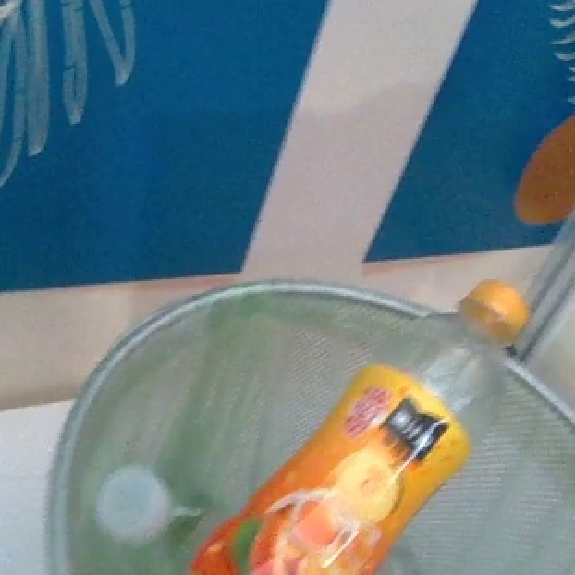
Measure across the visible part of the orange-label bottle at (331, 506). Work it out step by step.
Physical size ≈ 5.4 cm
Endpoints: (285, 465), (386, 555)
Apparent size = √((386 - 285)² + (555 - 465)²) = 135 px
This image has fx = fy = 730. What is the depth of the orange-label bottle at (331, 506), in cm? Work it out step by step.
Distance = focal length · physical size / apparent size = 730 · 5.4 / 135 = 29.2 cm
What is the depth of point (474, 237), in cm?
71.9
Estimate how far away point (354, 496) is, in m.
0.301
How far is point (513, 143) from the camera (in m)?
0.653
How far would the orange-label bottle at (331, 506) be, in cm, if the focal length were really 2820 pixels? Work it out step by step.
Distance = focal length · physical size / apparent size = 2820 · 5.4 / 135 = 112.8 cm
